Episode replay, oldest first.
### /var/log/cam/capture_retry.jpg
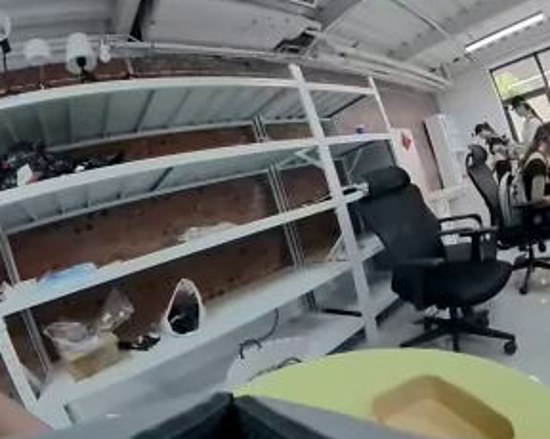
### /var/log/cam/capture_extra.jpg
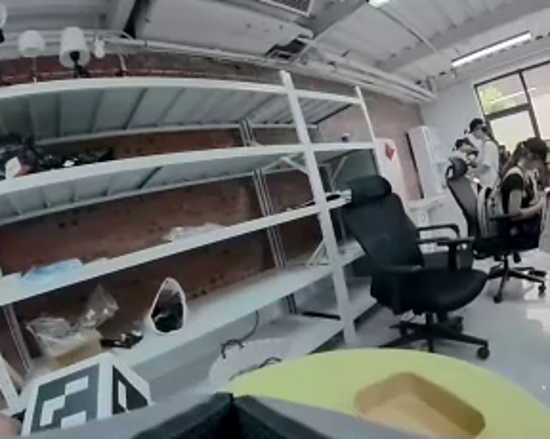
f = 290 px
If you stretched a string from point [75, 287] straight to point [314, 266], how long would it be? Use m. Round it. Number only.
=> 1.7
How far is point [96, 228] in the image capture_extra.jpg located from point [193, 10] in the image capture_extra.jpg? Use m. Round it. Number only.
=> 1.7
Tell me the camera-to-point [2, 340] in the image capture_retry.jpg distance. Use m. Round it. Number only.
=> 0.7
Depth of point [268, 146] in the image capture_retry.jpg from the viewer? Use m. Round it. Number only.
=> 1.7
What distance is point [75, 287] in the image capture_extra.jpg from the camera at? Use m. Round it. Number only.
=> 1.5
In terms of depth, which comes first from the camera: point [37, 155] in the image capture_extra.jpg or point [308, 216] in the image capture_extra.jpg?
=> point [37, 155] in the image capture_extra.jpg
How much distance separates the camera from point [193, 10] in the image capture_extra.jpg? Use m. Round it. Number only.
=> 1.8
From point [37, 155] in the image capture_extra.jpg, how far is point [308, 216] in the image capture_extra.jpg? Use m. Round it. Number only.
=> 2.4
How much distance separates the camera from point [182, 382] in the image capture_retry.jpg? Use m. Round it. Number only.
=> 1.7
